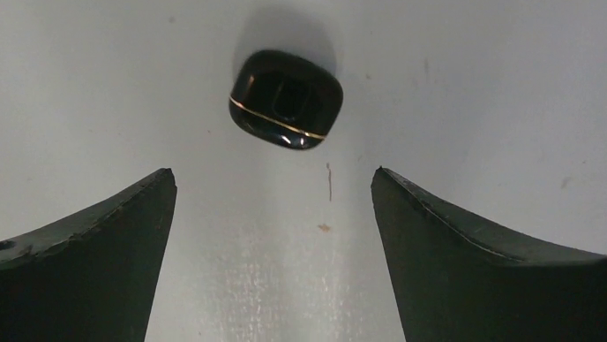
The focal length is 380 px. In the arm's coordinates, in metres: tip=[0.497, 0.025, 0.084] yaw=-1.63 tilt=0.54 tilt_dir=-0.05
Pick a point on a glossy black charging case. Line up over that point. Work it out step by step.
Glossy black charging case: pixel (286, 95)
Where the gripper would land: (274, 137)
Gap right in the image ≈ 0.005 m
Gap up in the image ≈ 0.021 m
Image right, in the arm's axes = (cos(yaw), sin(yaw)) = (cos(-1.63), sin(-1.63)) = (-0.059, -0.998)
Image up, in the arm's axes = (-sin(yaw), cos(yaw)) = (0.998, -0.059)
Move = gap right × image right + gap up × image up = 0.005 × (-0.059, -0.998) + 0.021 × (0.998, -0.059) = (0.021, -0.006) m
Target = tip + move = (0.497, 0.025) + (0.021, -0.006) = (0.518, 0.019) m
Distance to move = √(0.021² + (-0.006)²) = 0.022 m
Lined up before the move (within 0.02 m)? 0.022 ≥ 0.02, so no
